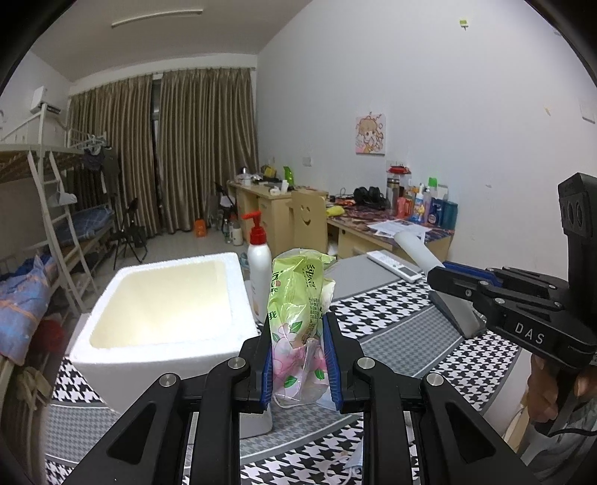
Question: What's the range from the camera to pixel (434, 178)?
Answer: approximately 107.8 centimetres

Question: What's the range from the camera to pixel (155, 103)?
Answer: approximately 242.7 centimetres

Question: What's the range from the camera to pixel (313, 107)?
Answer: approximately 189.4 centimetres

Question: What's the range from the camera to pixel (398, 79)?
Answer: approximately 103.9 centimetres

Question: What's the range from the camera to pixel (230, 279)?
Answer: approximately 23.1 centimetres

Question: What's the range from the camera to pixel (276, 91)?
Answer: approximately 247.0 centimetres

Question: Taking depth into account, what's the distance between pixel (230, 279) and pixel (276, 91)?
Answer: approximately 320.2 centimetres

